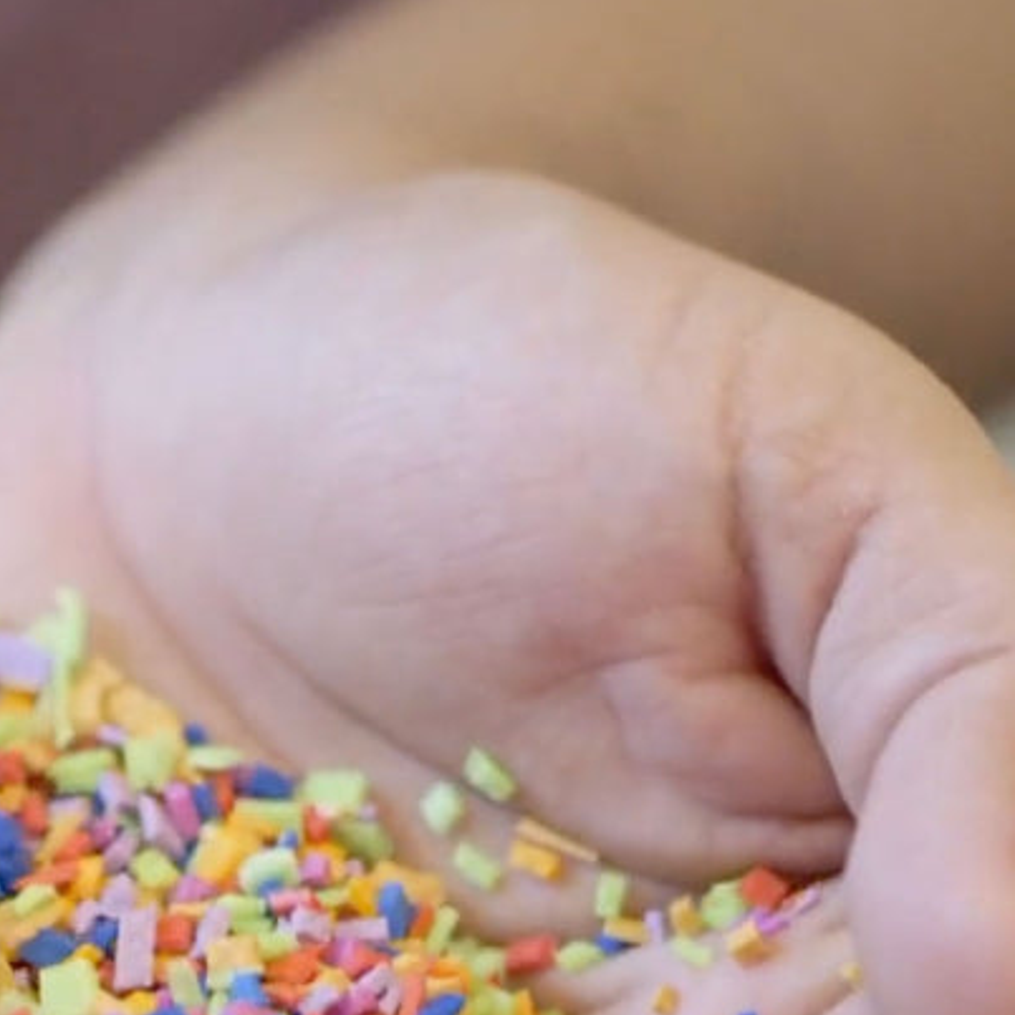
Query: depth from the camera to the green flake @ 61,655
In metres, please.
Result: ~0.296m
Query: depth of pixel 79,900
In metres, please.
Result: ~0.269m
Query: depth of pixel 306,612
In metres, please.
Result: ~0.285m
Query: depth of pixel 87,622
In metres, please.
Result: ~0.301m
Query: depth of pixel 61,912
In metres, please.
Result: ~0.267m
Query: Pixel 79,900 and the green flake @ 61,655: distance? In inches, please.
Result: ~1.3in
